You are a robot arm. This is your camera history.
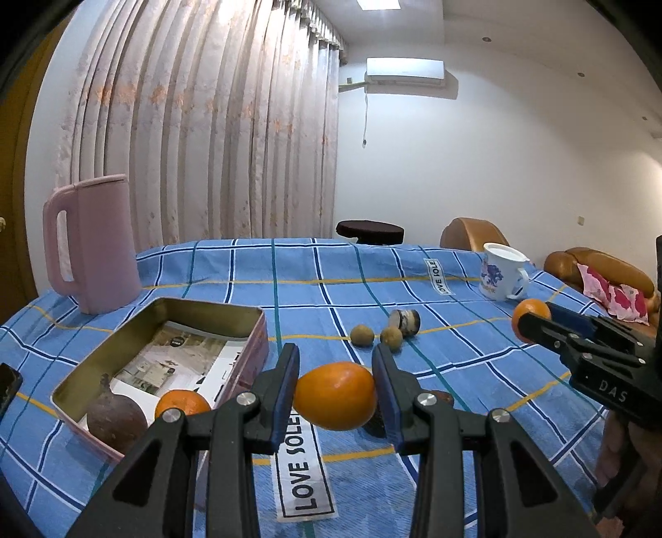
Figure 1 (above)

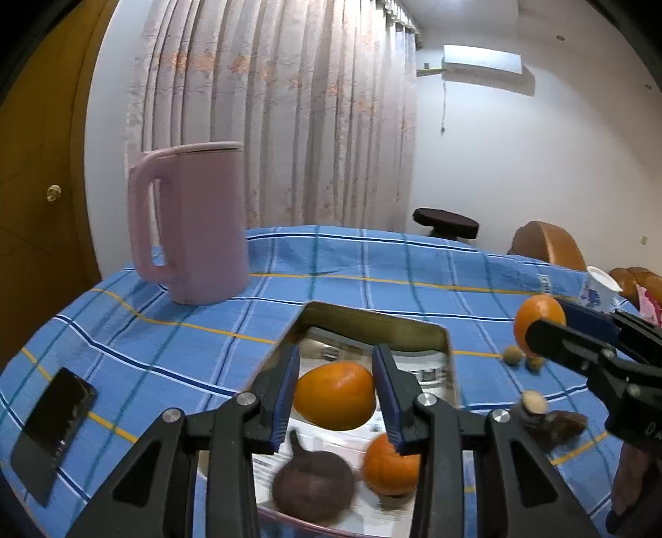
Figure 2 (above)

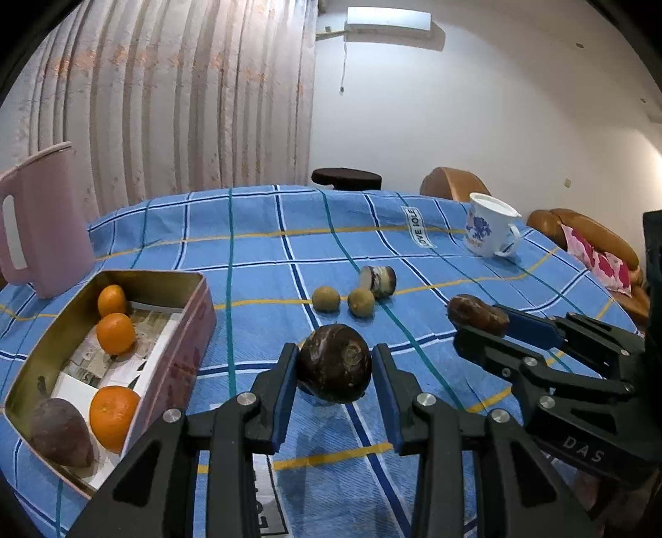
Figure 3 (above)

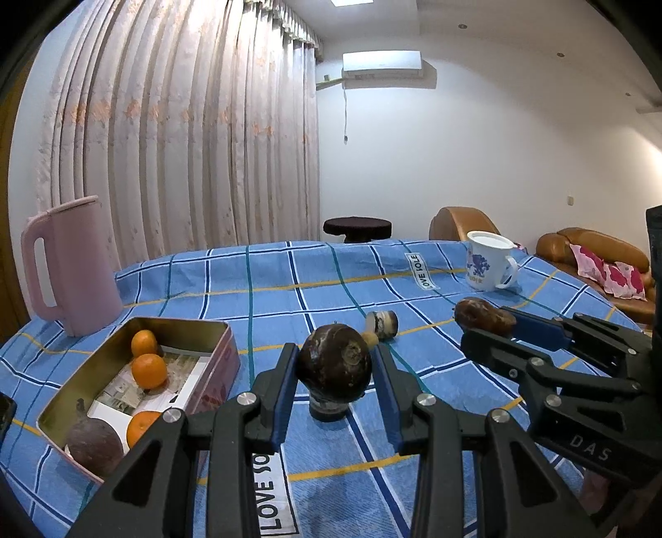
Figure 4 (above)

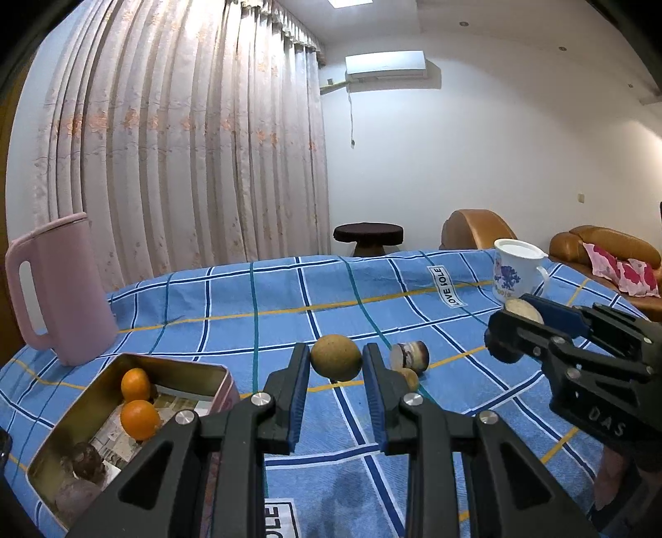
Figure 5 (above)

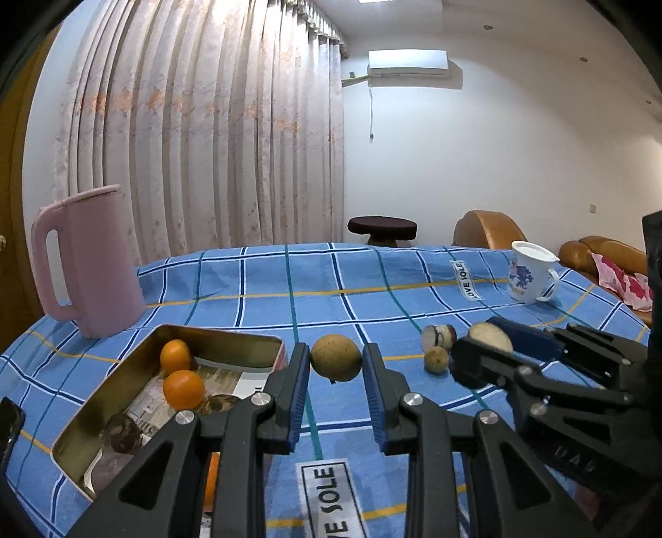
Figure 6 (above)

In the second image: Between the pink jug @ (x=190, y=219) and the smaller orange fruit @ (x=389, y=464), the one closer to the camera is the smaller orange fruit.
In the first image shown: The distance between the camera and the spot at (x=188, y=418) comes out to 6.8 centimetres.
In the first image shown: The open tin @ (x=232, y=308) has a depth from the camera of 26.1 centimetres.
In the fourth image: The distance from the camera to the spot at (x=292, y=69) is 165.8 centimetres.
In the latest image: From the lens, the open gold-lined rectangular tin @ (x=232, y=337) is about 22.6 centimetres away.
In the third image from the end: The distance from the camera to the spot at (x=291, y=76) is 167.5 centimetres.
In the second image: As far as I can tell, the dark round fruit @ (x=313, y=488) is 9.6 centimetres from the camera.
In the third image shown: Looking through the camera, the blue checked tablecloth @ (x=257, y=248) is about 34.0 centimetres away.
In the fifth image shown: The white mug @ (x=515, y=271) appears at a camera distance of 33.8 centimetres.
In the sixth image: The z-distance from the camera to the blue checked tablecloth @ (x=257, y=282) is 39.7 centimetres.
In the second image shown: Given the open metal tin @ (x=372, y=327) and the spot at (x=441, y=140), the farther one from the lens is the spot at (x=441, y=140).
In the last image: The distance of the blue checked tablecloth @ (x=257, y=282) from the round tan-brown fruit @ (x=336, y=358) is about 30.8 centimetres.
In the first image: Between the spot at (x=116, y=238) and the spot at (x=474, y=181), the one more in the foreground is the spot at (x=116, y=238).
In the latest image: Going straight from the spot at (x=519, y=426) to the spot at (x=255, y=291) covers 37.7 centimetres.
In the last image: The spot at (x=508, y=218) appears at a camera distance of 127.4 centimetres.
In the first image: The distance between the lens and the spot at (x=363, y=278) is 45.5 centimetres.
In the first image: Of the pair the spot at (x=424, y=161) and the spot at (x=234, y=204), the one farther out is the spot at (x=424, y=161).
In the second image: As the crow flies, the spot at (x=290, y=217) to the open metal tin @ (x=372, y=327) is 115.1 centimetres.
